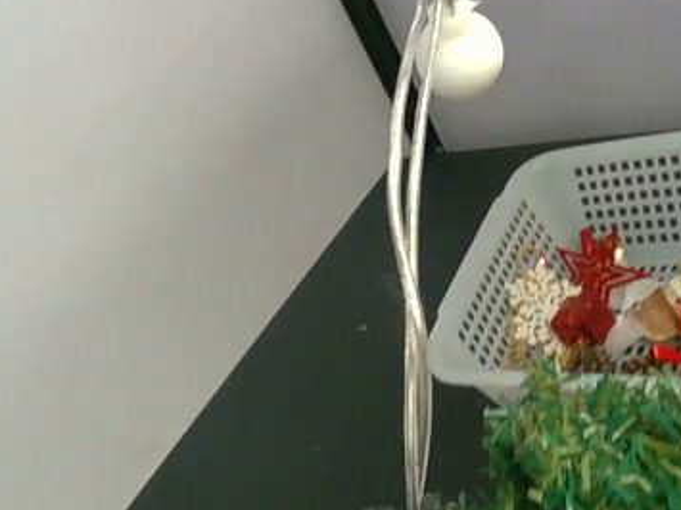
From the camera's point of view, is point (219, 495) more than 100 cm away?

No.

Is point (480, 311) located more distant from the camera compared to point (271, 175)?

No.

Compute the depth of point (229, 409) in camera coordinates. Use cm.

77.9

Could you figure out which of point (482, 305) and point (655, 117) is farther away?

point (655, 117)

What is the depth value of point (434, 265), in cm?

80.2

I'd like to know the distance between point (482, 305) and point (480, 311). Use cm.

0.6

